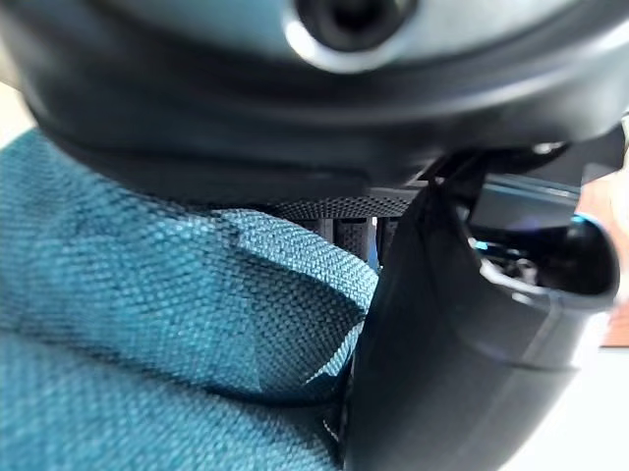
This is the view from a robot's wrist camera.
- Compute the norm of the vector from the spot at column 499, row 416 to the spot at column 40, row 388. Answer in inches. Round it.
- roughly 4 in
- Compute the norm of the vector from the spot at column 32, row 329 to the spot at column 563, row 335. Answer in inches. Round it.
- roughly 4 in
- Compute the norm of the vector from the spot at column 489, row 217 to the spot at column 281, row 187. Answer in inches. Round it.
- roughly 2 in
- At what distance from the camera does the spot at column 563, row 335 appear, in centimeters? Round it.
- roughly 5 cm
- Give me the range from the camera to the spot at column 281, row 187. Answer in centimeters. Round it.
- roughly 7 cm
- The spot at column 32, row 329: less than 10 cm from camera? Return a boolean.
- true
